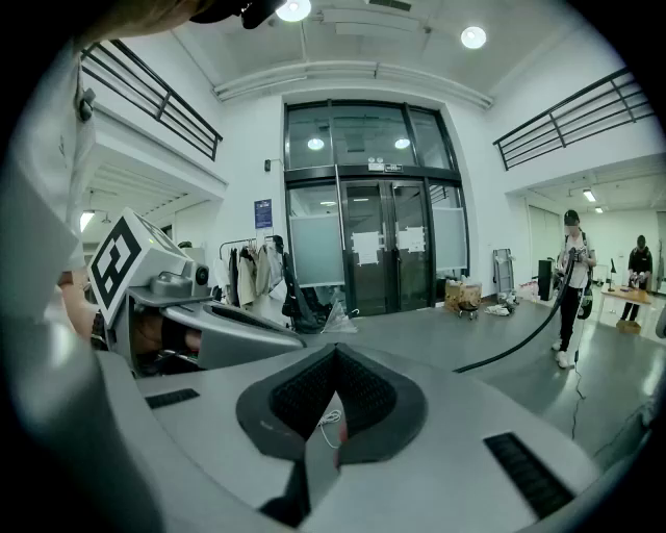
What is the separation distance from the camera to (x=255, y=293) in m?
2.023

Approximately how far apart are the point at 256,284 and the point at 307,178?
2.006 meters

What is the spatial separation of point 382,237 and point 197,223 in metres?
3.491

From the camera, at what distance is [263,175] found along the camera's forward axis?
232.5 centimetres

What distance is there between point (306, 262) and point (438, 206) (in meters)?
2.909

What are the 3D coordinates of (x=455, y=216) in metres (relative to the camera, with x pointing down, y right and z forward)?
(-1.055, 2.544, 2.785)

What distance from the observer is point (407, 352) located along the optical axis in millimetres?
1682

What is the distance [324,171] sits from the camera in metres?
2.574

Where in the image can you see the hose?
(510, 350)

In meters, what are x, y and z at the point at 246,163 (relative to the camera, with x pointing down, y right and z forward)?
(-1.819, -1.594, 2.301)

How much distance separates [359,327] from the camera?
2.475m

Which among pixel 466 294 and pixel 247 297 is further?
pixel 466 294

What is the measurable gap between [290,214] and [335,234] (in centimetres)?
89.4

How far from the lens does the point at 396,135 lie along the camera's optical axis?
8.737 feet

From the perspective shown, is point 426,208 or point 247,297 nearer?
point 247,297

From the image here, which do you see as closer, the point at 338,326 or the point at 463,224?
the point at 338,326

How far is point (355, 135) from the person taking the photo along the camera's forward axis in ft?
8.621

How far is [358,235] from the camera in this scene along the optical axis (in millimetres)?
2727
